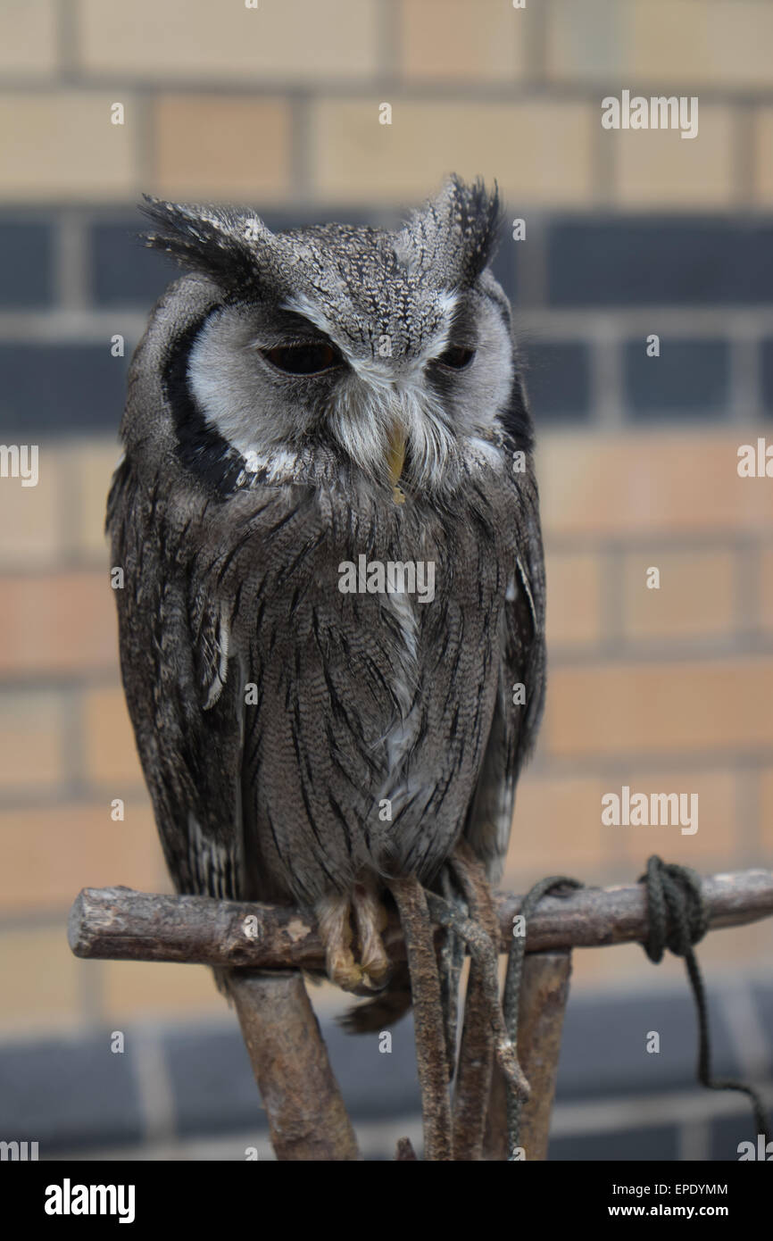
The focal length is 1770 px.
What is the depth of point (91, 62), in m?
1.313
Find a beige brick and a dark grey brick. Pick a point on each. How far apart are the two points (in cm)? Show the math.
Beige brick: pixel (452, 145), depth: about 137.0 cm
Dark grey brick: pixel (153, 267), depth: about 134.2 cm
Difference in the image plane: about 24.9 cm
Depth difference = 137.0 - 134.2 = 2.8 cm
Total distance = sqrt(difference in the image plane^2 + depth difference^2) = sqrt(24.9^2 + 2.8^2) = 25.1 cm
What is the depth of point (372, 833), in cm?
99.7
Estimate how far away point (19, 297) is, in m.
1.320
